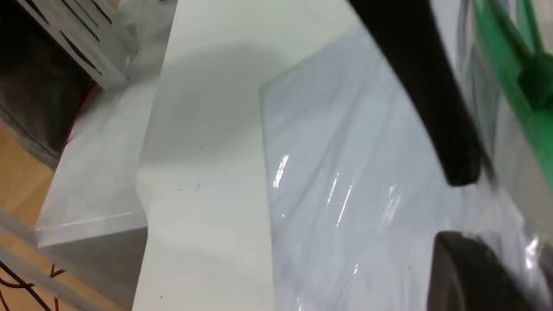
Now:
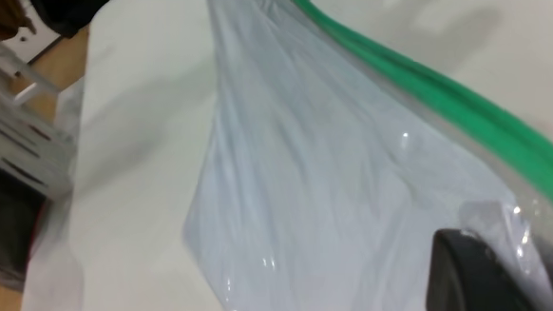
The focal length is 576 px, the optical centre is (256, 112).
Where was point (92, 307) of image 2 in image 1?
[154, 275]
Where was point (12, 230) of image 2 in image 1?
[55, 107]
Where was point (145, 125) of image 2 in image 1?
[253, 67]
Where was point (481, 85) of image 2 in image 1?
out of view
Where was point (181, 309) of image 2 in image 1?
out of view
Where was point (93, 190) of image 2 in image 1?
[175, 126]
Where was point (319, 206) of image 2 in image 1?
hidden
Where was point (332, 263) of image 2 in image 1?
out of view
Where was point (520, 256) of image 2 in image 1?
on the gripper
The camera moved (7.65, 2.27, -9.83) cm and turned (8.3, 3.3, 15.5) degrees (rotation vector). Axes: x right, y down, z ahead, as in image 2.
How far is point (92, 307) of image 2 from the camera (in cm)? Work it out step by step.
Same point in image 1: (154, 275)
Lens distortion: small
Without the rotation = (154, 275) rotated by (-8.3, -3.3, -15.5) degrees = (175, 399)
Shift in y = 399 - 307 = 92 px
Pixels from centre = 399 - 112 = 287 px
Depth = (focal length · move down - pixels from centre · move ahead) / shift = (576 · 2.27 - 287 · (-9.83)) / 92 = (1307.52 - (-2821.21)) / 92 = 4128.73 / 92 = 44.9 cm
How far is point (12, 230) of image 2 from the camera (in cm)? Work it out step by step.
Same point in image 1: (55, 107)
Lens distortion: small
Without the rotation = (55, 107) rotated by (-8.3, -3.3, -15.5) degrees = (31, 252)
Shift in y = 252 - 230 = 22 px
Pixels from centre = 252 - 112 = 140 px
Depth = (focal length · move down - pixels from centre · move ahead) / shift = (576 · 2.27 - 140 · (-9.83)) / 22 = (1307.52 - (-1376.2)) / 22 = 2683.72 / 22 = 122.0 cm
